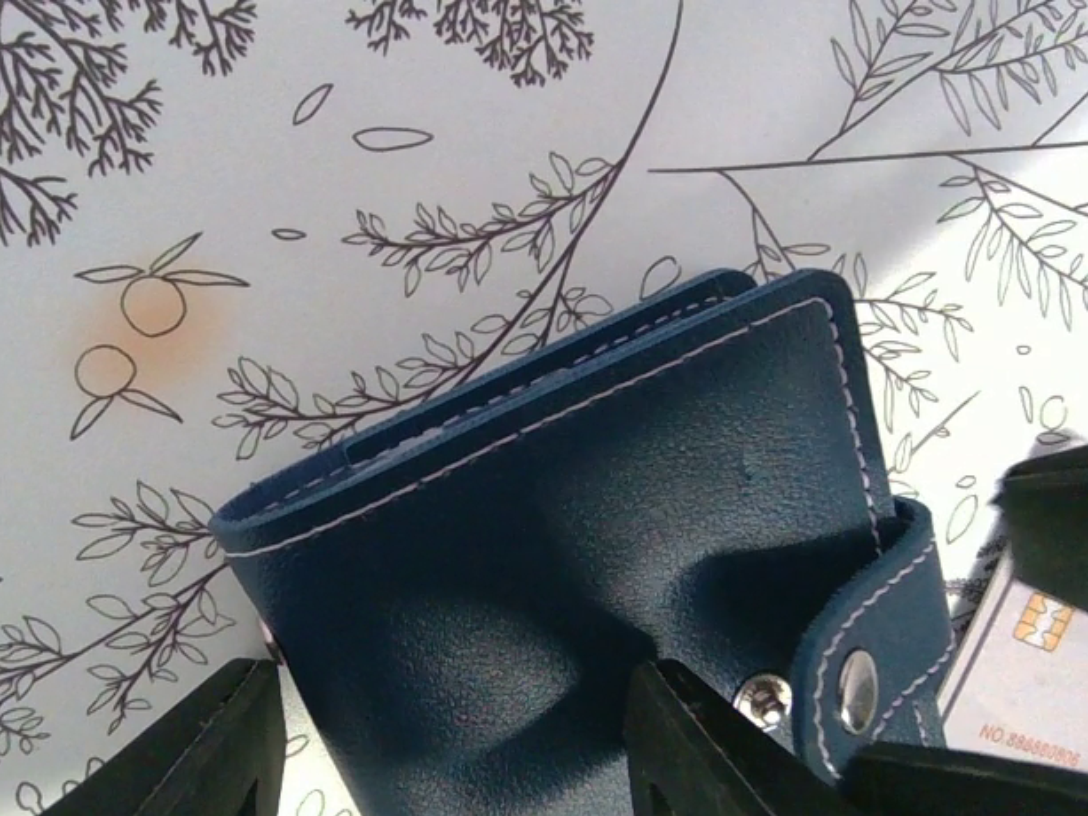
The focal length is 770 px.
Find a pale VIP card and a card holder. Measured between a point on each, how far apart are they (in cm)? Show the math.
Pale VIP card: pixel (1064, 690), depth ≈ 13.6 cm
Card holder: pixel (625, 510), depth ≈ 8.9 cm
Gap in the image plane ≈ 9.8 cm
Depth gap = 13.6 − 8.9 = 4.7 cm
Distance = √(gap in the image plane² + depth gap²) = √(9.8² + 4.7²) = 10.9 cm
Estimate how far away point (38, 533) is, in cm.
8.6
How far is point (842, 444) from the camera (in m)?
0.094
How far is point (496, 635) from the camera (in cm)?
8.8
